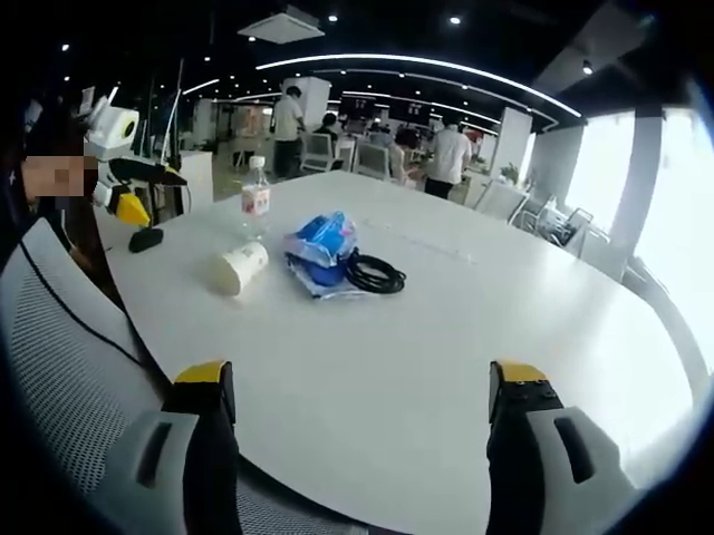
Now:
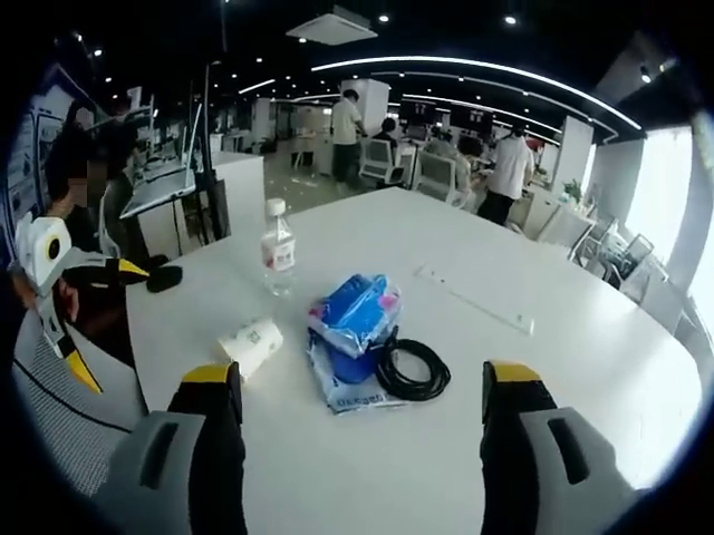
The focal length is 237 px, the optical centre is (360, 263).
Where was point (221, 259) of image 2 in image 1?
[197, 221]
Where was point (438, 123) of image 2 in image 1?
[377, 118]
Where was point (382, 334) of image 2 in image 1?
[346, 251]
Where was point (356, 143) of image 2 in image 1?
[297, 138]
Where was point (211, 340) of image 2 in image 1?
[200, 274]
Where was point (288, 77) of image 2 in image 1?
[232, 77]
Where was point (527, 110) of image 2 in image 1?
[466, 103]
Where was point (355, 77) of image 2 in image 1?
[297, 75]
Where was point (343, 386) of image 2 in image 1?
[321, 287]
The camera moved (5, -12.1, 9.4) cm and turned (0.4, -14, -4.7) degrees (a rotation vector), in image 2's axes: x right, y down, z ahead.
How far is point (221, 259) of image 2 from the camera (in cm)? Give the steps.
Match in image 1: (197, 221)
Lens distortion: too large to triangulate
Depth ≈ 49.5 cm
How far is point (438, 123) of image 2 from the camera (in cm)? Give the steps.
Match in image 1: (377, 118)
Lens distortion: too large to triangulate
Depth ≈ 288.6 cm
